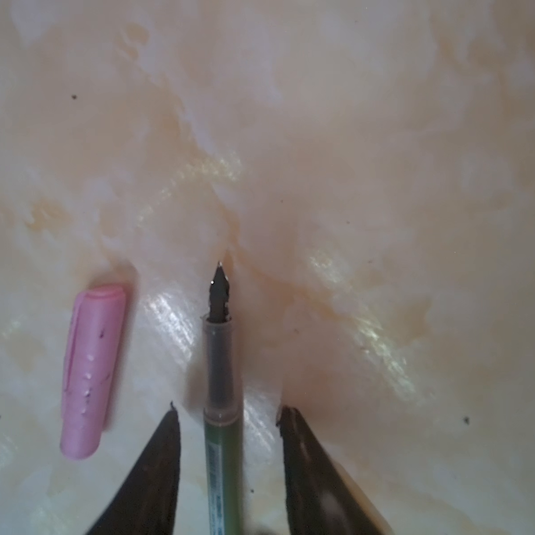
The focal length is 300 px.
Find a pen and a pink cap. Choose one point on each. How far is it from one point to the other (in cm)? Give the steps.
Pen: pixel (224, 380), depth ~ 9.1 cm
Pink cap: pixel (99, 303), depth ~ 9.1 cm
Gap across the image ~ 4.4 cm
Depth gap = 9.1 - 9.1 = 0.0 cm
Straight-line distance = sqrt(gap across the image**2 + depth gap**2) = sqrt(4.4**2 + 0.0**2) = 4.4 cm
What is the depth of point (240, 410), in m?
0.103
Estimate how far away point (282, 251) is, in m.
0.090
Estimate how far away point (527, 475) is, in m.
0.093
